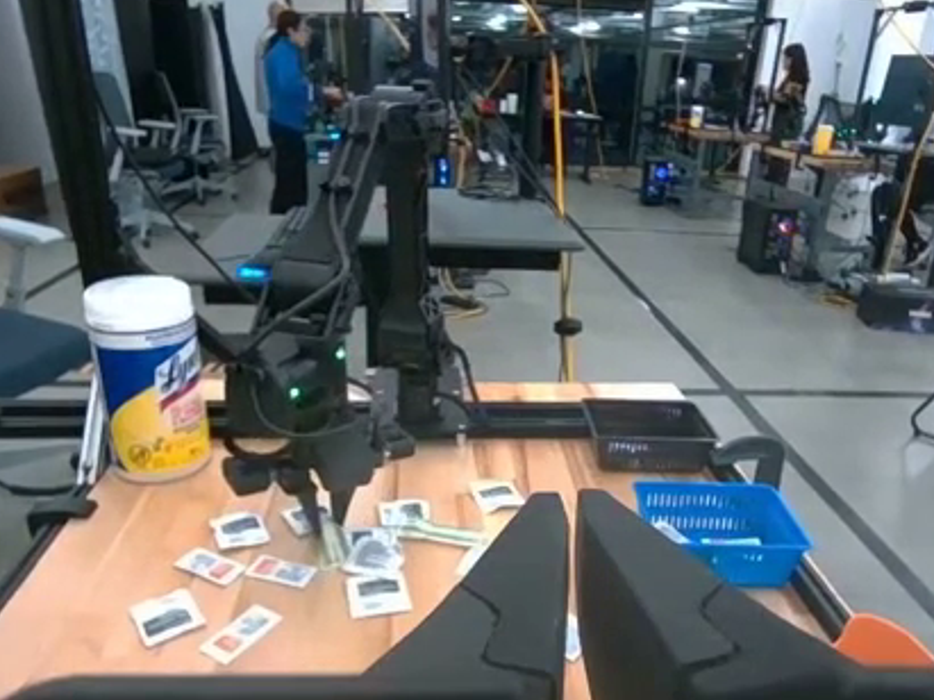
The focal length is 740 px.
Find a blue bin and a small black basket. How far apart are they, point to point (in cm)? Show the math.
Blue bin: pixel (707, 507), depth ≈ 78.1 cm
Small black basket: pixel (653, 435), depth ≈ 97.3 cm
Offset across the image ≈ 6.9 cm
Depth offset = 97.3 - 78.1 = 19.2 cm
Distance = √(offset across the image² + depth offset²) = √(6.9² + 19.2²) = 20.4 cm
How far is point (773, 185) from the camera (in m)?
5.180
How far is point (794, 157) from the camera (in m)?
4.993
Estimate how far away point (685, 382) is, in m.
3.368
